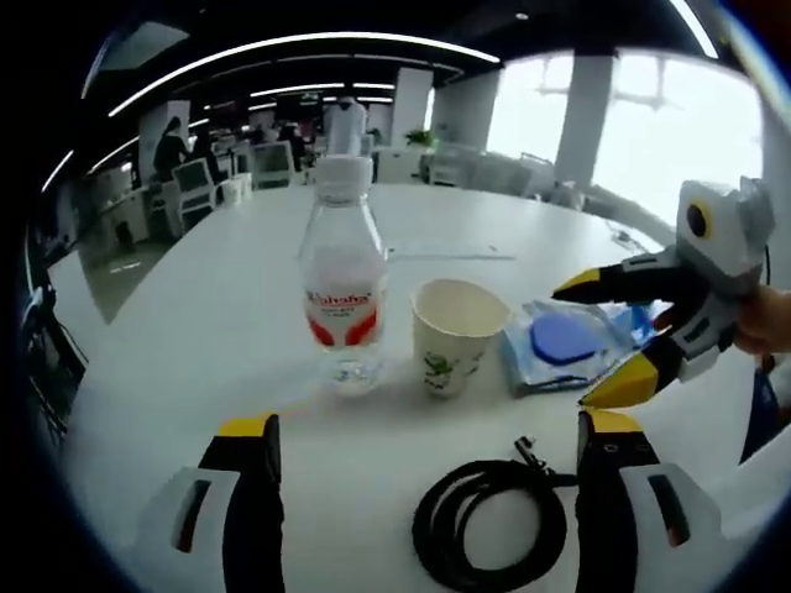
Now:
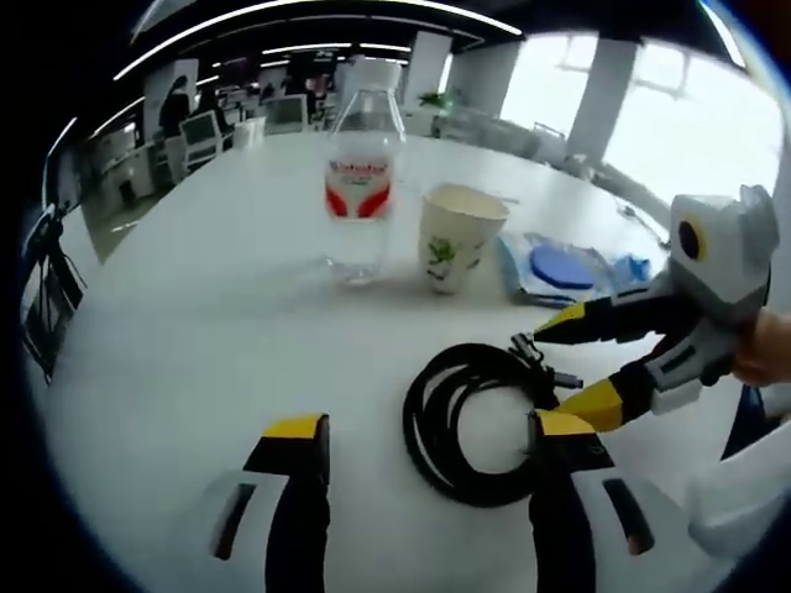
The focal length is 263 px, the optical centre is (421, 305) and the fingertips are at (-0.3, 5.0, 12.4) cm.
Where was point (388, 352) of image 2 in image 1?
[393, 472]
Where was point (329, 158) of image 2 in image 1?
[305, 288]
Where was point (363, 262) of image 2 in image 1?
[358, 370]
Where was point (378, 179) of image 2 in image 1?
[362, 309]
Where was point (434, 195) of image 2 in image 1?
[424, 302]
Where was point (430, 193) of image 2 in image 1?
[420, 300]
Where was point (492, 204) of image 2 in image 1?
[488, 301]
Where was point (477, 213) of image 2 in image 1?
[473, 330]
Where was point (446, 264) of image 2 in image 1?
[444, 377]
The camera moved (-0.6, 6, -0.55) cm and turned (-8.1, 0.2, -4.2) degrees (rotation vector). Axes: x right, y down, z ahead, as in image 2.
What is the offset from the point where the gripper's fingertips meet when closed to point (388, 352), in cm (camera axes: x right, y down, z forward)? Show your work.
In image 1: (393, 472)
Lens distortion: too large to triangulate
Estimated depth ≈ 17.9 cm
Right of the camera = (x - centre x) * depth / focal length = (388 - 421) * 17.9 / 263 = -2.2 cm
Down from the camera = (y - centre y) * depth / focal length = (352 - 305) * 17.9 / 263 = 3.2 cm
Offset = (right, down, depth) - fingertips = (-2.2, 3.2, 17.9) - (-0.3, 5.0, 12.4) = (-1.9, -1.8, 5.5) cm
Between the fingers? no
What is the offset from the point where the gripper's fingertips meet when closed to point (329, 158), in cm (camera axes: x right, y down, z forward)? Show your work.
In image 1: (305, 288)
Lens distortion: too large to triangulate
Estimated depth ≈ 14.4 cm
Right of the camera ≈ -6.0 cm
Down from the camera ≈ -9.6 cm
Offset = (right, down, depth) - fingertips = (-6.0, -9.6, 14.4) - (-0.3, 5.0, 12.4) = (-5.7, -14.6, 2.0) cm
Between the fingers? no
